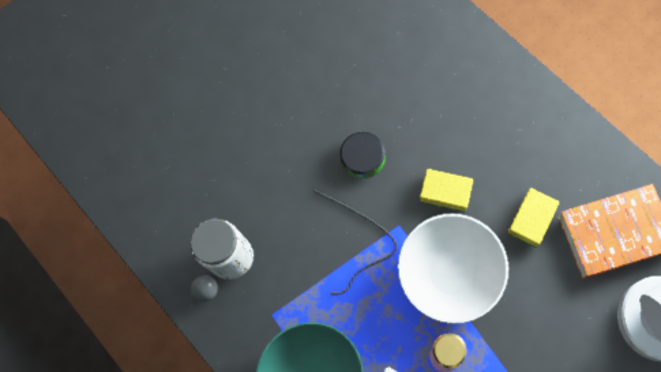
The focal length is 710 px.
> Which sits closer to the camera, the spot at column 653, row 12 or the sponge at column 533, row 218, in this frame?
The sponge at column 533, row 218.
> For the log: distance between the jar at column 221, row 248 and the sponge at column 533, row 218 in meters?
0.55 metres.
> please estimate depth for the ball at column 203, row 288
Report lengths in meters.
1.28 metres.
